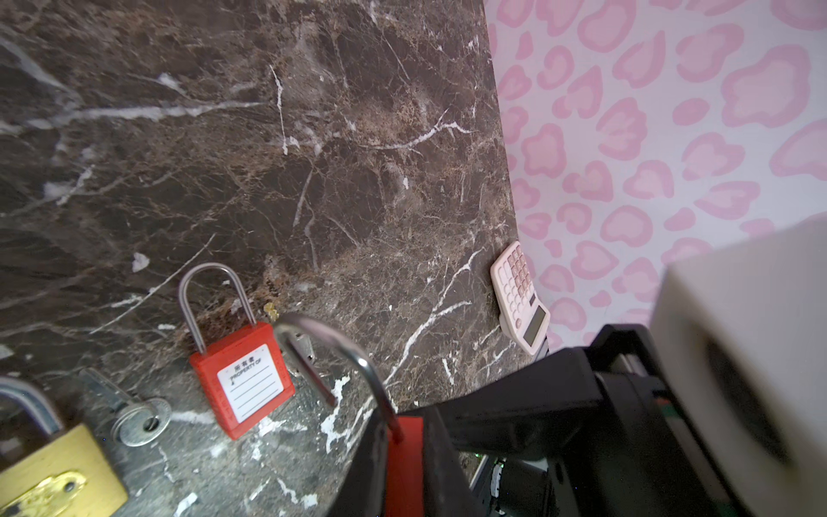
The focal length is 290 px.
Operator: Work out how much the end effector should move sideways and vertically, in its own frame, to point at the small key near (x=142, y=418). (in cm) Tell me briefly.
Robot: You'd move 12.4 centimetres to the left and 3.9 centimetres down.
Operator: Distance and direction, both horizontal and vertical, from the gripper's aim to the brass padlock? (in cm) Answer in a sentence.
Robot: For the TCP to aim directly at the brass padlock, the required in-plane correction is 12.9 centimetres to the left and 3.3 centimetres down.
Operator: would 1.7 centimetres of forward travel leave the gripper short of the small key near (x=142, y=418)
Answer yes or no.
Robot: yes
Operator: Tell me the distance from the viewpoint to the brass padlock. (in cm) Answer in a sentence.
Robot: The brass padlock appears at a camera distance of 11.1 centimetres.
